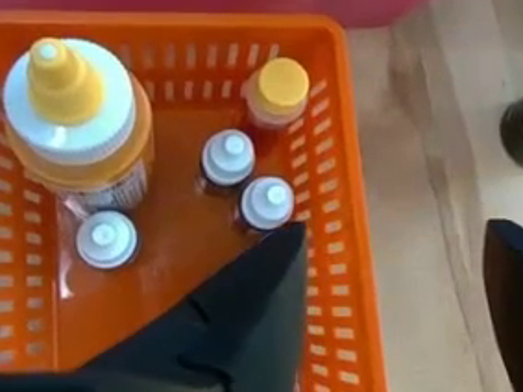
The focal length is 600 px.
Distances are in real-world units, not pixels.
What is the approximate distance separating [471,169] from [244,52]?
119 millimetres

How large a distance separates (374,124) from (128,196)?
0.363ft

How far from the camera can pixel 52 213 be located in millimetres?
224

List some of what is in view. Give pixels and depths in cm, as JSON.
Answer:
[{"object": "yellow-capped bottle", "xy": [78, 126], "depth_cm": 13.8}, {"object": "orange basket", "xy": [318, 136], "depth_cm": 20.8}]

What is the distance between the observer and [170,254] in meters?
0.23

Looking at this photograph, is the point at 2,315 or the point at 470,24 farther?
the point at 470,24

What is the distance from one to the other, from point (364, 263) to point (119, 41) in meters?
0.10

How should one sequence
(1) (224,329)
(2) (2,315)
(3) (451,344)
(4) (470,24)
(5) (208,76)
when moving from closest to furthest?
(1) (224,329)
(2) (2,315)
(5) (208,76)
(3) (451,344)
(4) (470,24)

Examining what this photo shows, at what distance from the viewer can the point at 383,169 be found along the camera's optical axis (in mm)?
252

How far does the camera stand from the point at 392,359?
24.1 centimetres

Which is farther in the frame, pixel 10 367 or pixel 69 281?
pixel 69 281

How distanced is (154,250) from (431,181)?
0.12 m

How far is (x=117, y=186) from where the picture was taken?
0.17m

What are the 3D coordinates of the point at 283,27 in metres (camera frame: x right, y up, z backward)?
(0.007, 0.055, -0.193)

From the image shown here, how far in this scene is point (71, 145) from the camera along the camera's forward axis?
0.455 feet

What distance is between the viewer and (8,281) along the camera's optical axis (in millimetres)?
189

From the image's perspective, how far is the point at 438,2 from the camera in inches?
10.59

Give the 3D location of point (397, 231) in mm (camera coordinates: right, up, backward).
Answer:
(58, -15, -249)
